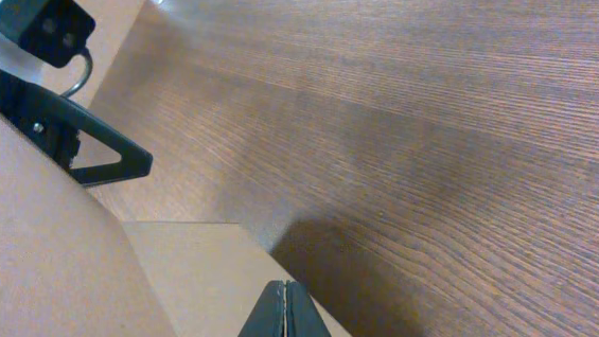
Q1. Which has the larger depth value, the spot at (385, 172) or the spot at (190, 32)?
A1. the spot at (190, 32)

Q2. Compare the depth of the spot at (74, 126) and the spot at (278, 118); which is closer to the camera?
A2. the spot at (74, 126)

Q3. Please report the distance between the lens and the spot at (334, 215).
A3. 10.9 inches

